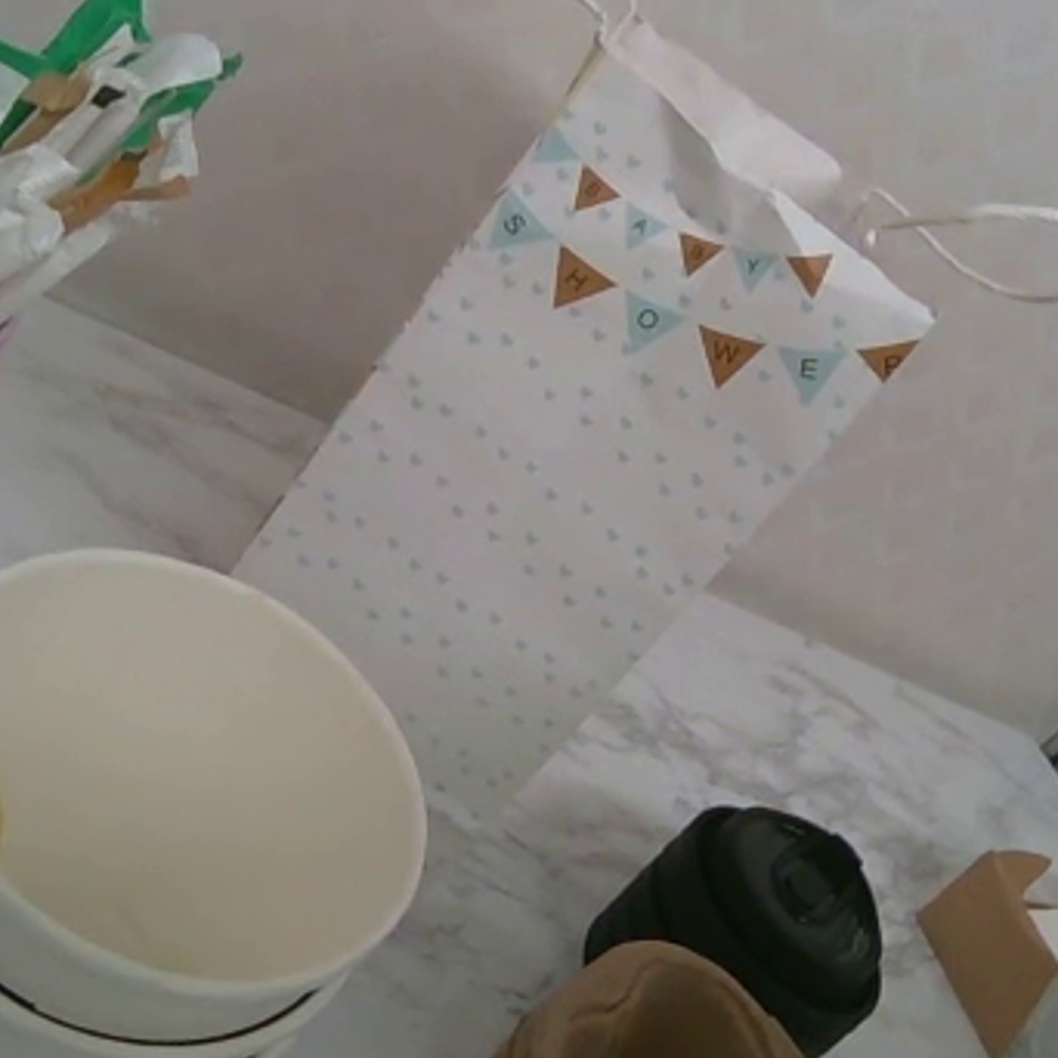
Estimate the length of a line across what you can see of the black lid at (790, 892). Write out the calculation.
Actual span ≈ 7.2 cm
Edges: (760, 809), (832, 1006)
Span in the image = √((832 − 760)² + (1006 − 809)²) = 210 px
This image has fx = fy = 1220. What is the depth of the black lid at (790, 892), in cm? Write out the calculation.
Depth = focal length × actual span / span in the image = 1220 × 7.2 / 210 = 41.8 cm
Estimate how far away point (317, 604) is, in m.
0.36
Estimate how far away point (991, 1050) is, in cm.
55.8
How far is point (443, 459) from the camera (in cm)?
34.2
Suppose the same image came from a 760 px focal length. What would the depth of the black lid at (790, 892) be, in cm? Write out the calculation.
Depth = focal length × actual span / span in the image = 760 × 7.2 / 210 = 26.1 cm
